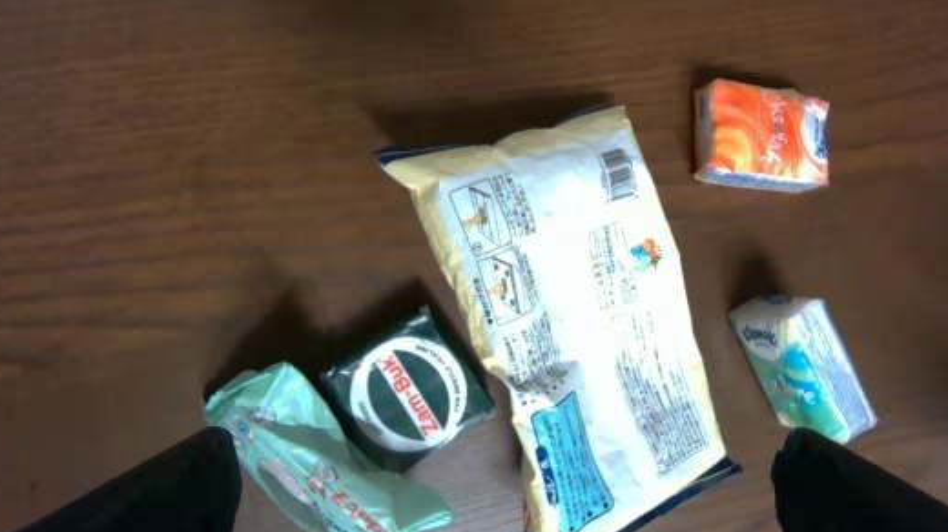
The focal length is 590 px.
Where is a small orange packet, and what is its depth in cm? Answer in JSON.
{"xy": [759, 124], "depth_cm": 31.2}
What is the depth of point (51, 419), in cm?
27.8
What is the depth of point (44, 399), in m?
0.278
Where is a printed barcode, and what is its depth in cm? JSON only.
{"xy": [617, 163], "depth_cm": 28.3}
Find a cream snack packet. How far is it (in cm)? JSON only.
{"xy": [540, 210], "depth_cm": 26.5}
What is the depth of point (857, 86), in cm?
36.3
